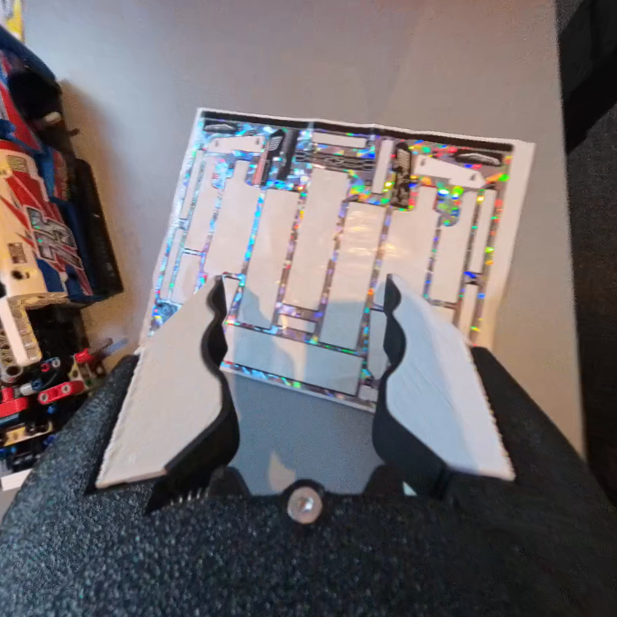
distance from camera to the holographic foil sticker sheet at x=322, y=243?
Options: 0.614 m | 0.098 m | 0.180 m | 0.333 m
0.180 m

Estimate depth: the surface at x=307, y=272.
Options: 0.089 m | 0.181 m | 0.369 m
0.181 m

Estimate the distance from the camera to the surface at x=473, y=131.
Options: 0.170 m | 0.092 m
0.170 m

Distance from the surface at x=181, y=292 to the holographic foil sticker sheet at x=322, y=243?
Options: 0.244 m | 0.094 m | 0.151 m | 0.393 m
0.094 m

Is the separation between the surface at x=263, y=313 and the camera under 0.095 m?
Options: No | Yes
No

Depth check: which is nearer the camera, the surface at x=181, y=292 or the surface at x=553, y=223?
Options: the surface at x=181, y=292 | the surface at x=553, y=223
the surface at x=553, y=223

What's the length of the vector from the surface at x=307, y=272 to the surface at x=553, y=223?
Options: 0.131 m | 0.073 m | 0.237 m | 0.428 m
0.131 m

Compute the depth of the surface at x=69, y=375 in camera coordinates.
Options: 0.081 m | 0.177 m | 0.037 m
0.177 m

